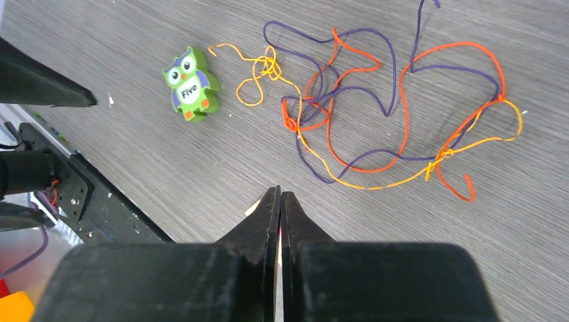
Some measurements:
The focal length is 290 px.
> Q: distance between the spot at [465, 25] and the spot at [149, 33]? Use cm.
Best guess: 33.3 cm.
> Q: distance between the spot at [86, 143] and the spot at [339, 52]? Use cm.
Best guess: 38.1 cm.
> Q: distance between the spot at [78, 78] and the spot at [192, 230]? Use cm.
Best guess: 29.0 cm.
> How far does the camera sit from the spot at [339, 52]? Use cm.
It's 25.5 cm away.
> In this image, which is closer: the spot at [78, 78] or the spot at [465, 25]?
The nearer one is the spot at [465, 25].
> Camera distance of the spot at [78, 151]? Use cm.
About 42.8 cm.
